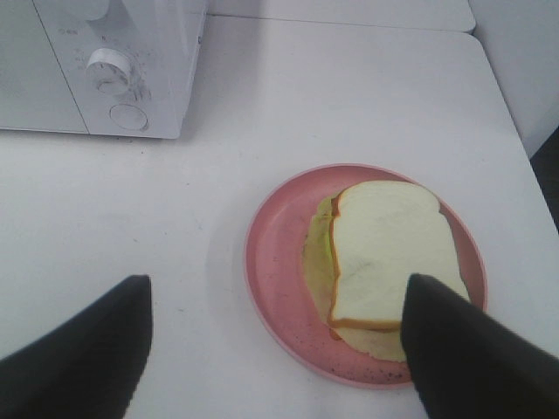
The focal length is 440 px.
the sandwich near 384,253 L/R = right
claw tip to the round pink plate near 279,253 distance (inches) = 11
the sandwich near 384,253 z distance from camera (inches) = 14
